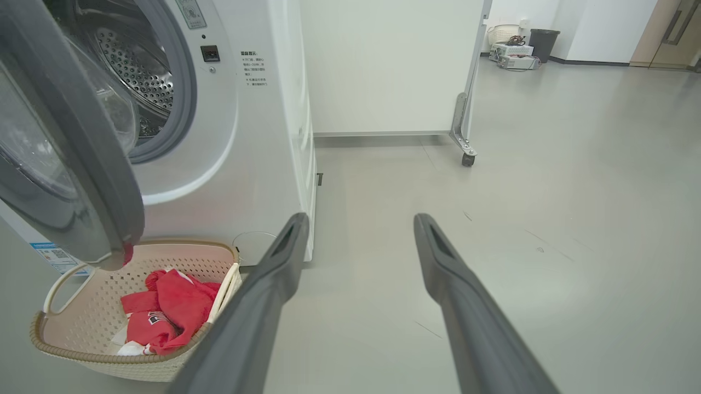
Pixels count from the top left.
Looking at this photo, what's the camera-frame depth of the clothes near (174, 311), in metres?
Around 0.397 m
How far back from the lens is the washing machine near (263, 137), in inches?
Around 16.1 in
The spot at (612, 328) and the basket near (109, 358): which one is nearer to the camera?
The basket near (109, 358)
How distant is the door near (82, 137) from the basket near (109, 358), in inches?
Around 12.0 in
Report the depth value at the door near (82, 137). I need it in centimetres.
Around 17.7 cm
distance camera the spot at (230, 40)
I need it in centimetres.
Around 32.8 cm
